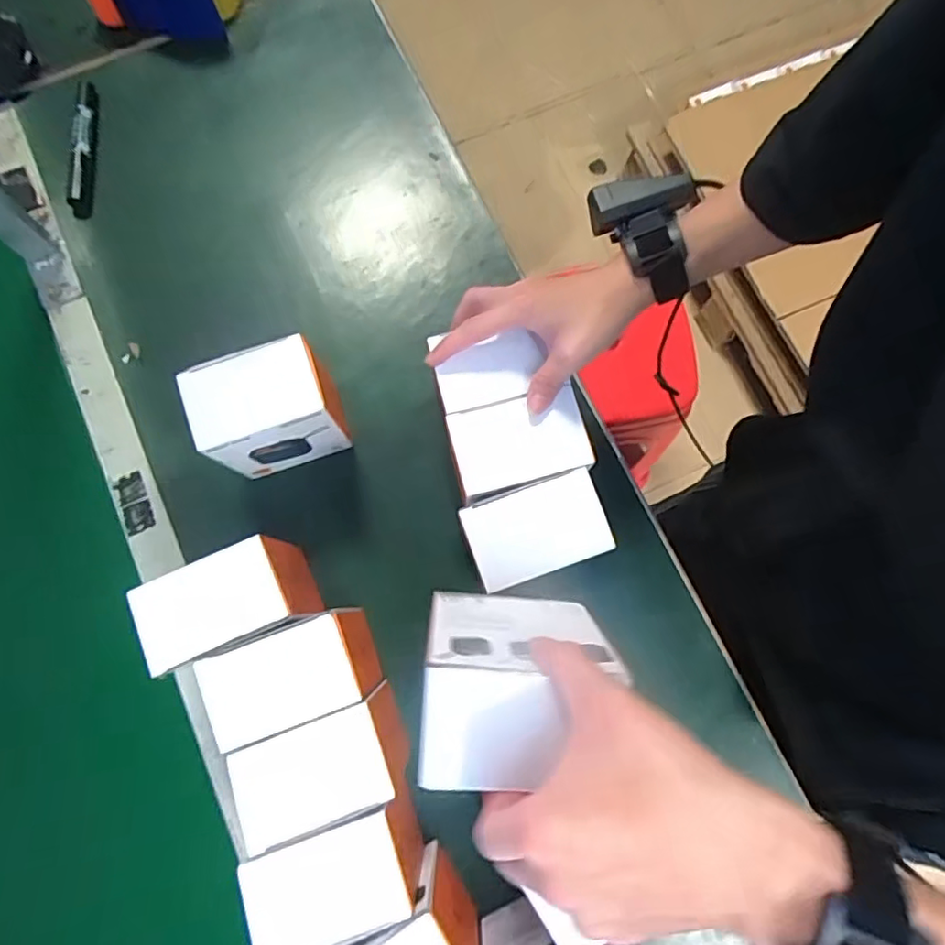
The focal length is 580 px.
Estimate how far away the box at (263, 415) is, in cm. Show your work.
Edge pixels: (190, 432), (335, 385)
Real size across the line of sight ≈ 12.8 cm
Size in pixels = √((335 - 190)² + (432 - 385)²) = 152 px
Depth = focal length × real size / size in pixels = 580 × 12.8 / 152 = 48.8 cm
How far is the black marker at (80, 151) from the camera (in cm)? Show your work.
Edge pixels: (88, 80), (79, 219)
Real size across the line of sight ≈ 14.2 cm
Size in pixels = √((88 - 79)² + (219 - 80)²) = 139 px
Depth = focal length × real size / size in pixels = 580 × 14.2 / 139 = 59.3 cm
